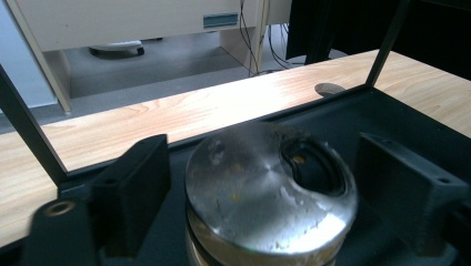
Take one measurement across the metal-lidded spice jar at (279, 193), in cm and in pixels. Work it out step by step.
Actual span ≈ 5.4 cm
Edges: (187, 193), (357, 193)
Span in pixels = 357 - 187 = 170 px
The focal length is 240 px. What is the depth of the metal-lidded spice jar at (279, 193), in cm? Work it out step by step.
Distance = focal length · actual span / span in pixels = 240 · 5.4 / 170 = 7.6 cm
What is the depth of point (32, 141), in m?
0.204
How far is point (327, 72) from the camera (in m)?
0.434
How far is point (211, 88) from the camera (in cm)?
37.4
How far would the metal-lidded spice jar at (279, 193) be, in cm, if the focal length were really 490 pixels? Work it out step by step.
Distance = focal length · actual span / span in pixels = 490 · 5.4 / 170 = 15.6 cm
